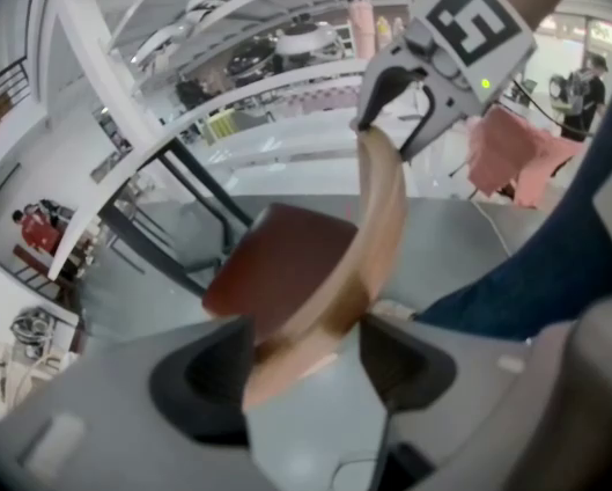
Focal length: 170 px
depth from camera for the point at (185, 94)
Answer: Looks like 1.005 meters.
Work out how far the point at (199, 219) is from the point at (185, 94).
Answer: Approximately 1.140 meters.
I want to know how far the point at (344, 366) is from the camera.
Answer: I'd estimate 0.595 meters.
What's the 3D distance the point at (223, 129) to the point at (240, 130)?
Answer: That's roughly 0.196 meters.
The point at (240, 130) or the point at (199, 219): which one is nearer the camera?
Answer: I'd say the point at (199, 219).
